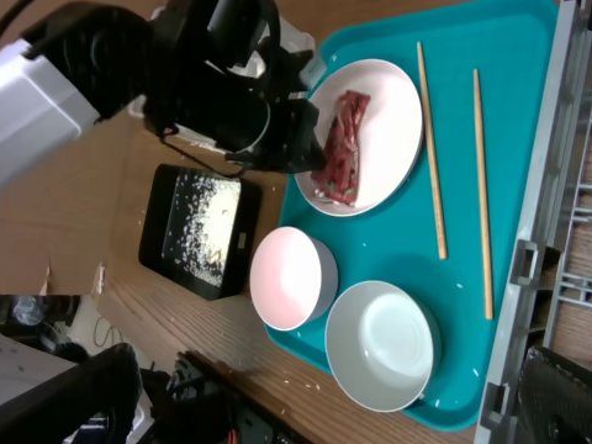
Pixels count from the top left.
Query: In which direction and by how much should the end effector translate sideways to align with the wrapper, in inches?
Result: Right by 0.6 inches
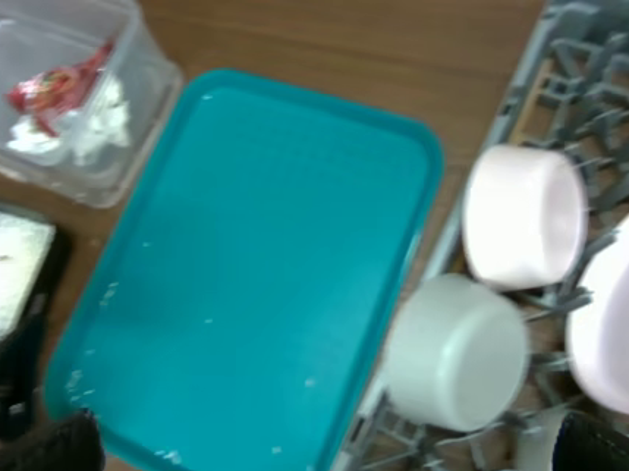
Query: In which direction and by how much should the end effector translate sideways to align with the white cup at x=456, y=352, in inches?
Result: Right by 3.3 inches
